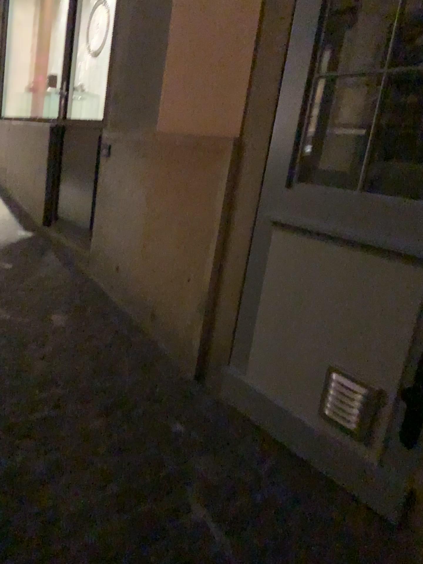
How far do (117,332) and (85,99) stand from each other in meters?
1.97

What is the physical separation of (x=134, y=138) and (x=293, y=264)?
1.37m

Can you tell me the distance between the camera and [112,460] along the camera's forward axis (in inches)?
64.3

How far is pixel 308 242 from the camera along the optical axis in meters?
1.67

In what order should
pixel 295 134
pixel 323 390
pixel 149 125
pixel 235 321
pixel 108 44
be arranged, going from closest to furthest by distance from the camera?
pixel 323 390, pixel 295 134, pixel 235 321, pixel 149 125, pixel 108 44

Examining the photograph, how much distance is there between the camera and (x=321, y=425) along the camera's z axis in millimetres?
1634

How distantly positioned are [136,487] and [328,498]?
0.66 metres

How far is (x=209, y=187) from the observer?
2070 millimetres

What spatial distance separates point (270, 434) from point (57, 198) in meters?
2.70

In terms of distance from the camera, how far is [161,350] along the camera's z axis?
7.86 ft

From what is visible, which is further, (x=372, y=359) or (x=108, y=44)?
(x=108, y=44)

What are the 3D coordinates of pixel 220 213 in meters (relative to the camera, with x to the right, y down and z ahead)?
(0.04, -0.27, 2.02)

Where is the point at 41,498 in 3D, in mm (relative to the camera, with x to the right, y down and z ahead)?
(-515, 677, 1429)

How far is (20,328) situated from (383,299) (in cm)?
176

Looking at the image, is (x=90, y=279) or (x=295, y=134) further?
(x=90, y=279)

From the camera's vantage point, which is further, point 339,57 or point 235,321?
point 235,321

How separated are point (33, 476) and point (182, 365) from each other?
88 cm

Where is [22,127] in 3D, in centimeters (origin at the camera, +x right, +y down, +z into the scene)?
(-165, -130, 411)

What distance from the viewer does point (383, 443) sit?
145cm

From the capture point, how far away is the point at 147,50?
8.35ft

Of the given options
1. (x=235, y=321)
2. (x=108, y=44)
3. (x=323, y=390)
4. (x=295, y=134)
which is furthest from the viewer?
(x=108, y=44)

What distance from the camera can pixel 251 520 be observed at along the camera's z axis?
151cm

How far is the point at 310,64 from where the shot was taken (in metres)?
1.72
